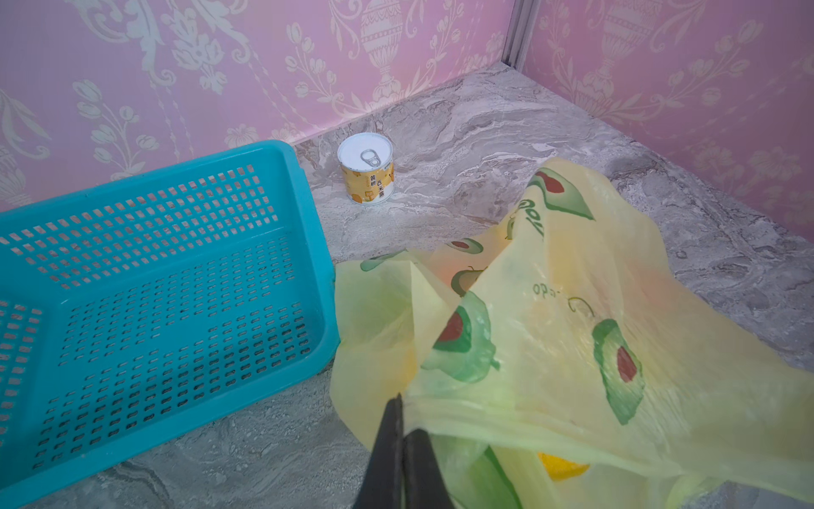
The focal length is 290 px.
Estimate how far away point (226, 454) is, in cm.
26.0
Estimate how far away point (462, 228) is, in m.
0.392
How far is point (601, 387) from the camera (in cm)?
13.1
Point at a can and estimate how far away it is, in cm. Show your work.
Location: (366, 151)
Opposite edges: (342, 170), (393, 167)
Size in pixels = sqrt((393 - 342)^2 + (170 - 167)^2) = 51 px
Physical size: about 6.7 cm
Depth = focal length * physical size / size in pixels = 290 * 6.7 / 51 = 38.1 cm
